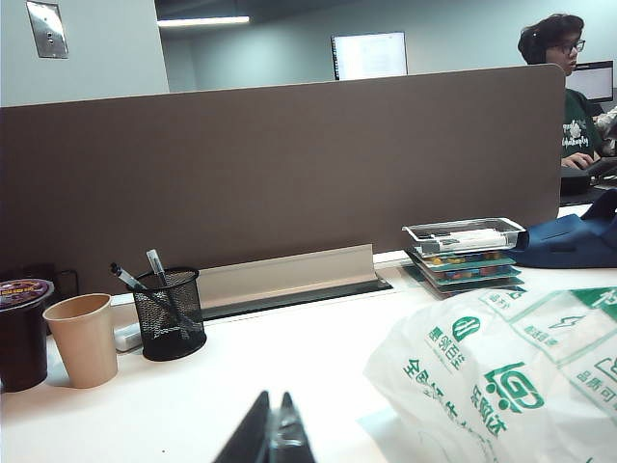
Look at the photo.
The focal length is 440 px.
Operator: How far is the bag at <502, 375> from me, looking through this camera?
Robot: 25.5 cm
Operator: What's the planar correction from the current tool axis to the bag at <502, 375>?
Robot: 11.6 cm right and 11.7 cm down
